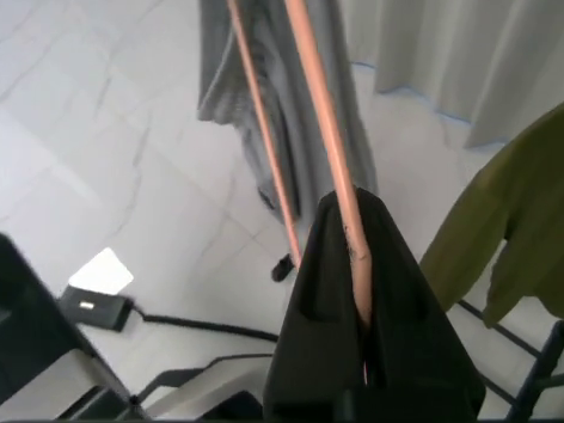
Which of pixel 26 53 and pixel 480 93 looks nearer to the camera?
pixel 480 93

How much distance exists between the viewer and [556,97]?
1.021 metres

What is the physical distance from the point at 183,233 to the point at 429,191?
32.84 inches

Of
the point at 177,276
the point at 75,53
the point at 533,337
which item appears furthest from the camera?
the point at 75,53

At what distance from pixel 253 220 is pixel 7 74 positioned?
1.431 meters

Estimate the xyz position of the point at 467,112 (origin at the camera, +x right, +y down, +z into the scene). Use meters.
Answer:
(0.657, -0.351, 1.323)

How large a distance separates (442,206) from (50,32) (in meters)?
2.007

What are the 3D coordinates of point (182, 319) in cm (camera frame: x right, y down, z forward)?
(-30.1, 32.6, 119.3)

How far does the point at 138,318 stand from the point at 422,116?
119.6cm

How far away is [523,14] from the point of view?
0.886 meters

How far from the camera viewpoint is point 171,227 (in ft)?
4.415

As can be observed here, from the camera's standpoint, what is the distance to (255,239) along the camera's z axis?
127.5 centimetres

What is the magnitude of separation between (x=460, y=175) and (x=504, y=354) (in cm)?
58.0

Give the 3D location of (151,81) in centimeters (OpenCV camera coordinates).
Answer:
(-56.3, -55.8, 170.6)

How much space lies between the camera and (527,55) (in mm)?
972

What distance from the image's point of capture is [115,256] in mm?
1326

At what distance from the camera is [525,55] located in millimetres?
973

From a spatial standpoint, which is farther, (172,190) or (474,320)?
(172,190)

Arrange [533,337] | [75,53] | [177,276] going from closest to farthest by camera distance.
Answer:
[533,337], [177,276], [75,53]

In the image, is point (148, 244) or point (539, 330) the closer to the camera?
point (539, 330)

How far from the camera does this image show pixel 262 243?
4.146ft

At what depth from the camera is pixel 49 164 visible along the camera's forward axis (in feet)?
5.098

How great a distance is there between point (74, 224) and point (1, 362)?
1112 mm
